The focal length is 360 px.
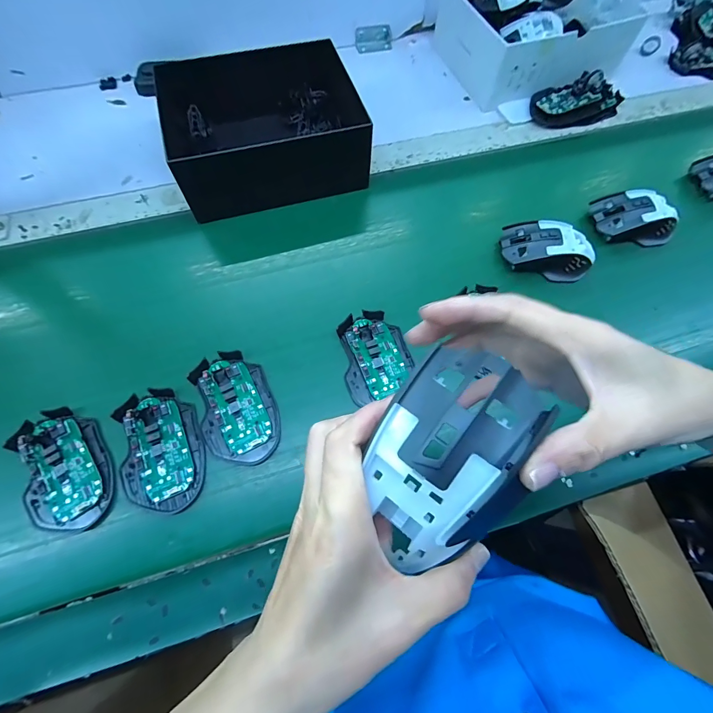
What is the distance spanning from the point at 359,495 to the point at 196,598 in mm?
248

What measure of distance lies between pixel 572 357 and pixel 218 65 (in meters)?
0.578

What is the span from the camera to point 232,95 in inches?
19.88

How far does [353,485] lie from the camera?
0.159 m

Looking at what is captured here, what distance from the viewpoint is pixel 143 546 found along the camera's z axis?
0.321 meters

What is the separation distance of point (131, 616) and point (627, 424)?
385 mm

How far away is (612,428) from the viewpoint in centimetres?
15.3

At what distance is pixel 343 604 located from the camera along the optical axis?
0.147m

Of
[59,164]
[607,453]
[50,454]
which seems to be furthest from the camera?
[59,164]

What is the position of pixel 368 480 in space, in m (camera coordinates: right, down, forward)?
(0.005, 0.057, 0.164)

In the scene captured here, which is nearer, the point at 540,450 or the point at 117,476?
the point at 540,450

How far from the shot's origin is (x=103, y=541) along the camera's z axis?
1.054 ft

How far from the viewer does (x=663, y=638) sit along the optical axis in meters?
0.304

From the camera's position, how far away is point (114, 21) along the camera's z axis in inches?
22.04

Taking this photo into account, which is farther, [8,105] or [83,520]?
[8,105]

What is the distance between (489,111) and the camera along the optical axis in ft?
1.810

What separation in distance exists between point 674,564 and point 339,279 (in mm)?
487

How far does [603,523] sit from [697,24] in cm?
88.2

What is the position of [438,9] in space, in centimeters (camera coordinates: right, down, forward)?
(13.1, -55.7, 57.4)

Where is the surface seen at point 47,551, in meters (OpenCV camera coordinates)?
(-0.273, 0.173, 0.316)

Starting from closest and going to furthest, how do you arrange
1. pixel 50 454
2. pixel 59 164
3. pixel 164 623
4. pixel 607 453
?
pixel 607 453, pixel 164 623, pixel 50 454, pixel 59 164

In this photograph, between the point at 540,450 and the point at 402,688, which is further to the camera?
the point at 402,688

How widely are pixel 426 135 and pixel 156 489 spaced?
57.4 cm
